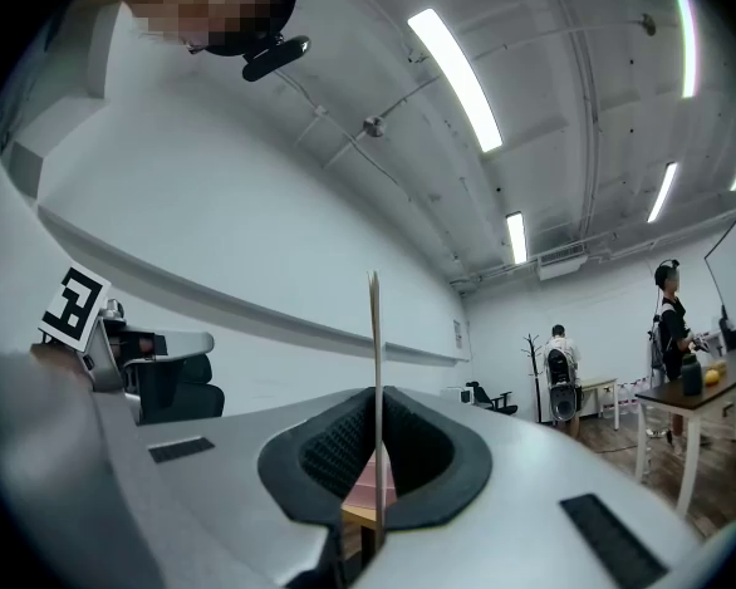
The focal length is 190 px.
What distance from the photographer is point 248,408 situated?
3.122ft

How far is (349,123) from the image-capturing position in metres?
1.56

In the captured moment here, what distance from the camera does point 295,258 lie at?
4.437 feet

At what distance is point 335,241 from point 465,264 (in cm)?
301.3

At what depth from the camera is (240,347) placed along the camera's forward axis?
1042 mm

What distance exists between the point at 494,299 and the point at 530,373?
5.975 feet

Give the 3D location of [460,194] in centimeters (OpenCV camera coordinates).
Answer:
(125.7, -139.6, 225.9)

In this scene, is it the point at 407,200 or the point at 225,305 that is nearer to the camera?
the point at 225,305

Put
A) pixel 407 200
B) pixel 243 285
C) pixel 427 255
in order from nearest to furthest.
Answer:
1. pixel 243 285
2. pixel 407 200
3. pixel 427 255

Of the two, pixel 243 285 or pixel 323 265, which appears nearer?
pixel 243 285

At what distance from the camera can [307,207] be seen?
1.54 meters

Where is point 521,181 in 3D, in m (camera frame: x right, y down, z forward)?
(2.120, -1.596, 1.930)

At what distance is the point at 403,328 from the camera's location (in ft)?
7.02

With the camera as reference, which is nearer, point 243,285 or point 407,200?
point 243,285

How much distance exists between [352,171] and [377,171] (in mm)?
289

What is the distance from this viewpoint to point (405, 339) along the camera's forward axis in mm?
2098

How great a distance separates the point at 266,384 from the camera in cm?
108.8

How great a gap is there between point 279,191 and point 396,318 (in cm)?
167.5

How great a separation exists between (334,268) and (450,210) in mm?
2027

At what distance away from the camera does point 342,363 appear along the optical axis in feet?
5.20

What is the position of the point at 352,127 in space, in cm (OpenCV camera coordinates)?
(-19.0, -173.4, 159.7)

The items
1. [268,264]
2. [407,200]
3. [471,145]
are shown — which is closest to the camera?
[268,264]

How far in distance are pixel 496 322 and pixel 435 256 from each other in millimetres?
2173
